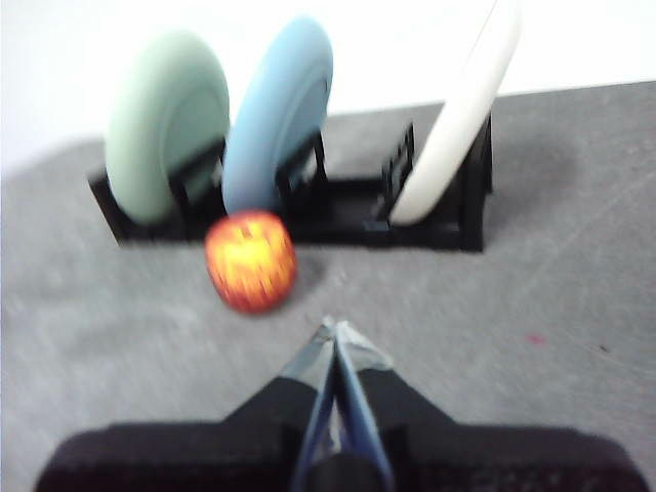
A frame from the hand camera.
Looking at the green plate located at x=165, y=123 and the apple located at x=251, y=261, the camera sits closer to the apple.
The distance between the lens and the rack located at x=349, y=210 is 48 cm.
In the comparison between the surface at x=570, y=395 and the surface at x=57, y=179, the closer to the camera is the surface at x=570, y=395.
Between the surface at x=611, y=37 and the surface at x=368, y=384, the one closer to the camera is the surface at x=368, y=384.
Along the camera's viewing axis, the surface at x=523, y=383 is 26 cm out.
